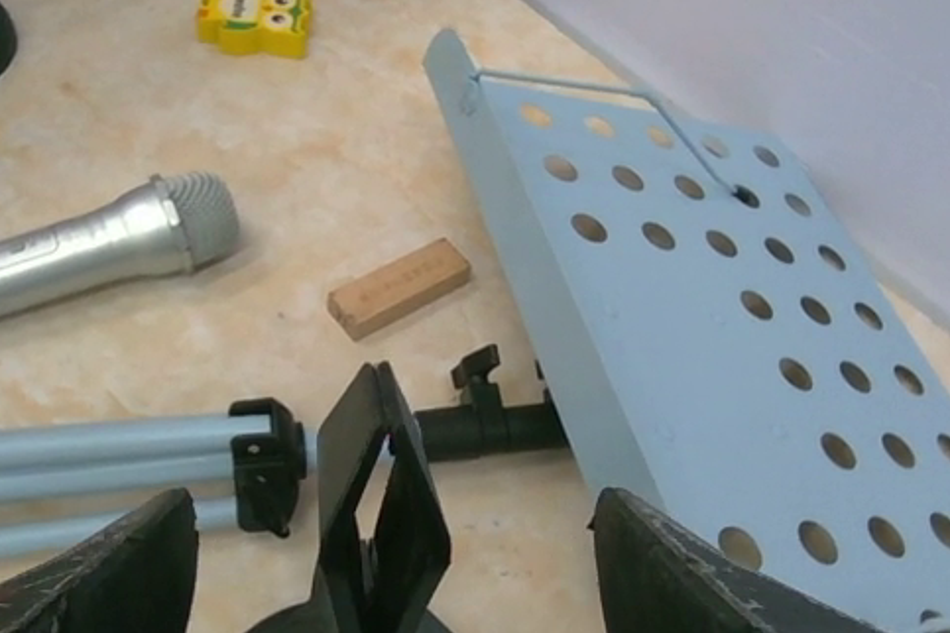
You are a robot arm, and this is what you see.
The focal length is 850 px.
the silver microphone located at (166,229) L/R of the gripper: left
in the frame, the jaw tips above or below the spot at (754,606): above
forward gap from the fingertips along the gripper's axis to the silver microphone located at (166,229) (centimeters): 24.4
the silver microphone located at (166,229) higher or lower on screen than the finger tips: higher
